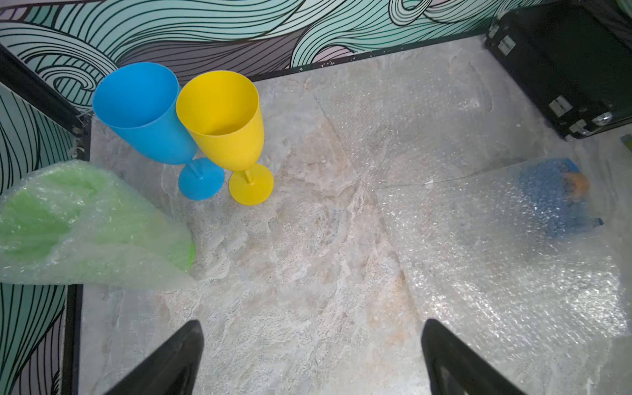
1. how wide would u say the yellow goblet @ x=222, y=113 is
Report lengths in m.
Looks like 0.072 m.
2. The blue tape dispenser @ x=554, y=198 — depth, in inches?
The camera is 15.0 in from the blue tape dispenser @ x=554, y=198.
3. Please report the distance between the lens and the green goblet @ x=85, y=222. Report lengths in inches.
Looks like 6.3 in.
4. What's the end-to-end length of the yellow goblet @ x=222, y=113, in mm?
It's 182 mm long.
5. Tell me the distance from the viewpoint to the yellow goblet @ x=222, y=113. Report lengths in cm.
Close to 27.6 cm.
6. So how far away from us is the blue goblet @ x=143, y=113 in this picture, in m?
That's 0.268 m.
